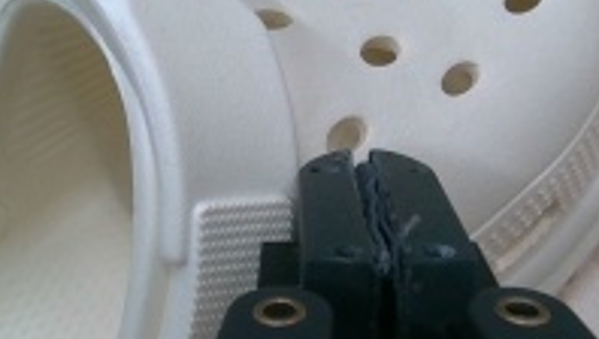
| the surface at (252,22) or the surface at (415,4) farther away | The surface at (415,4) |
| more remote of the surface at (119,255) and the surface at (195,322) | The surface at (119,255) |
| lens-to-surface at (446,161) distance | 4 in |
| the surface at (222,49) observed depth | 4 in |
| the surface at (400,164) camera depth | 4 in |
